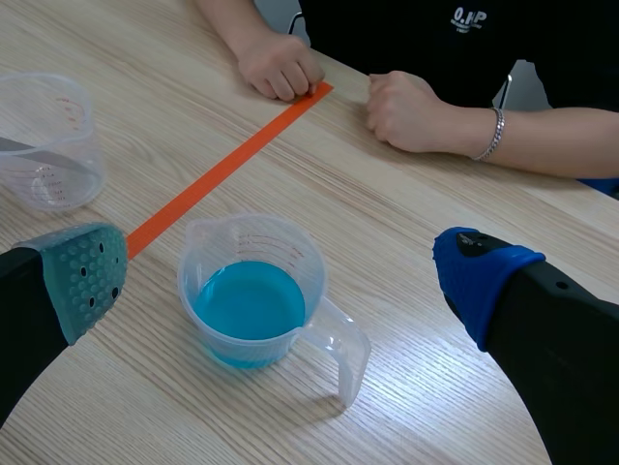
### Please report the distance between the lens and point [108, 363].
approximately 272 mm

### Point [120, 199] closer than point [309, 84]?
yes

### Depth of point [205, 290] from the viewer?
approximately 281 mm

### How far off is point [1, 160] from whoever took this picture?
approximately 262 mm

### Depth of point [14, 275] from the viewer?
approximately 74 mm

### From this vantage point, how far off is point [314, 294]?
approximately 265 mm

### Based on this photo, what's the distance between point [309, 84] and point [120, 199]?
approximately 265 mm

